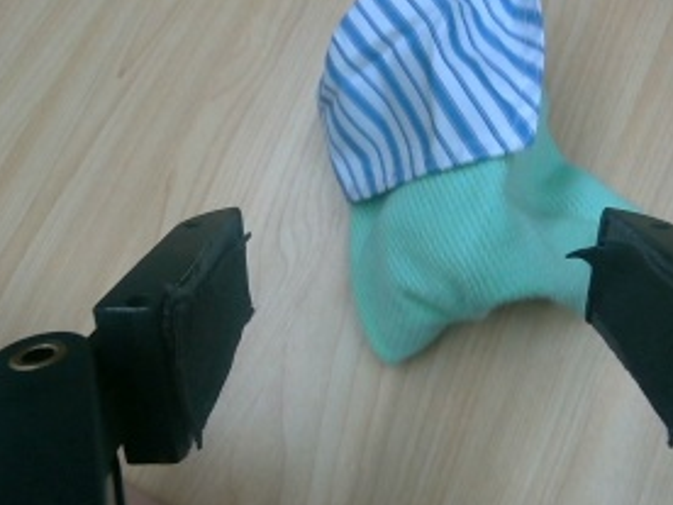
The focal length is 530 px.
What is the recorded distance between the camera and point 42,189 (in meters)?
0.294

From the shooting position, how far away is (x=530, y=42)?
0.603 ft

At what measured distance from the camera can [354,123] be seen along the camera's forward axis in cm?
21.4

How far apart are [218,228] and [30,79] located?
0.940 feet

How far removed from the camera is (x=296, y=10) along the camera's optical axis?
0.926 feet

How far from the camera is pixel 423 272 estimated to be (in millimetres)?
188

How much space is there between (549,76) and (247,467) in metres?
0.219

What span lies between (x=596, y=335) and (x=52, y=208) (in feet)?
0.889

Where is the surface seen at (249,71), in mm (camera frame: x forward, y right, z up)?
(279, -44, 94)

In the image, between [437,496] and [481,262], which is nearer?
[481,262]

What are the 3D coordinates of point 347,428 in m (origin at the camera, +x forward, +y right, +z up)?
(0.217, 0.005, -0.072)

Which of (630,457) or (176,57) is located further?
(176,57)

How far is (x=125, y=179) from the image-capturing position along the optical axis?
28.1 centimetres

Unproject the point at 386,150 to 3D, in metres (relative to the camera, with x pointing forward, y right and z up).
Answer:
(0.206, 0.020, 0.040)

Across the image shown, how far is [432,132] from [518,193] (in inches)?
1.51

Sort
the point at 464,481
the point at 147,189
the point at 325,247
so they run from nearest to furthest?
1. the point at 464,481
2. the point at 325,247
3. the point at 147,189

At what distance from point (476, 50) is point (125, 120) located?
0.634ft

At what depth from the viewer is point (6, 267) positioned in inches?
11.28

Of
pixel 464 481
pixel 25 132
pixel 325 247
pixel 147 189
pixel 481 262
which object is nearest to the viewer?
pixel 481 262

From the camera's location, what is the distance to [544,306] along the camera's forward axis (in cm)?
20.9

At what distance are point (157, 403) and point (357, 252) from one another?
0.151 meters

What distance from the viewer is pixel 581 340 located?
202 millimetres

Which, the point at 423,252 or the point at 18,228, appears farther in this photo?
the point at 18,228
